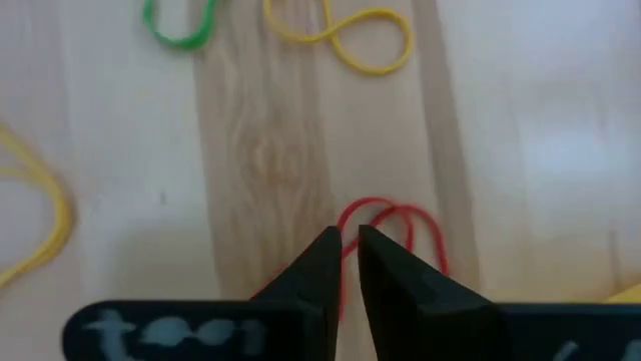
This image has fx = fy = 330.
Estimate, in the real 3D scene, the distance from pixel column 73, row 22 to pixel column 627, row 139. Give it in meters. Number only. 0.241
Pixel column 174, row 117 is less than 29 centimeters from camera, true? Yep.
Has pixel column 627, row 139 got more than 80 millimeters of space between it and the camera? Yep.
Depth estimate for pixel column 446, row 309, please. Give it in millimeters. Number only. 56
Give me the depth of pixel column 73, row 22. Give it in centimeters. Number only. 11.5
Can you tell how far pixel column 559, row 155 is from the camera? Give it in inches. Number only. 5.8
